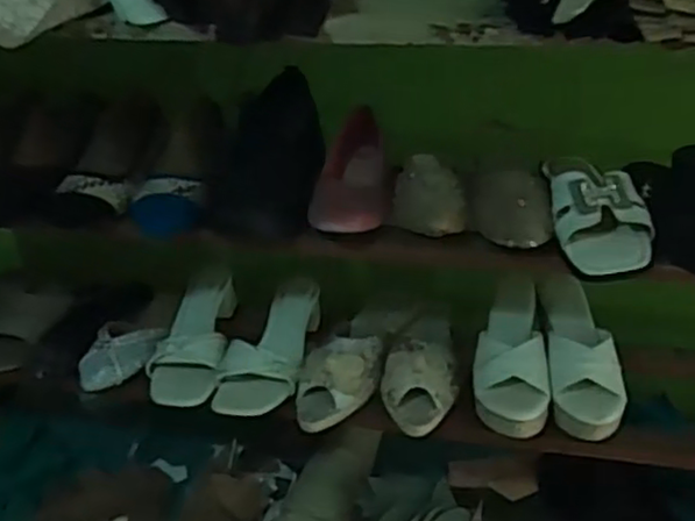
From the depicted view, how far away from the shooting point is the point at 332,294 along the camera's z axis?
1.203m

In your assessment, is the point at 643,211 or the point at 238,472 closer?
the point at 643,211

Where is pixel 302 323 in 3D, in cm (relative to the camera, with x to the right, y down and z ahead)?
(-5.6, 7.9, 99.0)

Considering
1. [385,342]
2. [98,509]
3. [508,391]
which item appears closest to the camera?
[508,391]

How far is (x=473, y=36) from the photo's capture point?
2.205ft

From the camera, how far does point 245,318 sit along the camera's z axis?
1.104 metres

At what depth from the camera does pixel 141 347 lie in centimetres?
99.3

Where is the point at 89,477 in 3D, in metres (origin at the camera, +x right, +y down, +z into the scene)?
(-0.369, 0.310, 1.144)

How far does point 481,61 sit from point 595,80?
146 millimetres

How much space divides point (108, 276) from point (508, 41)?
65.5 centimetres

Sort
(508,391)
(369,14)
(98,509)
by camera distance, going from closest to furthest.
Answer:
(369,14), (508,391), (98,509)

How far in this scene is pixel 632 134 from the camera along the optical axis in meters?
0.985

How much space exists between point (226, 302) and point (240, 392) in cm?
16.7

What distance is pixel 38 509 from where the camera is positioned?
3.669 feet

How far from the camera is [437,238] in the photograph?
2.562ft

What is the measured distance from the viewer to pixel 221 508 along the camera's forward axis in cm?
106.9

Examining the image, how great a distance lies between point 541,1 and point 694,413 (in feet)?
2.536

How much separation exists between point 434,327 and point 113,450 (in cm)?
52.5

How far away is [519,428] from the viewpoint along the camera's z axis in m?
0.819

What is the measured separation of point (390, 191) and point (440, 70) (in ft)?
0.950

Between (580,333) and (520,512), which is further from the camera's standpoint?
(520,512)

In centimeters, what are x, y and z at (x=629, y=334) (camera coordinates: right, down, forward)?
(40.5, 10.6, 113.0)

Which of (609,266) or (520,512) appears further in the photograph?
(520,512)
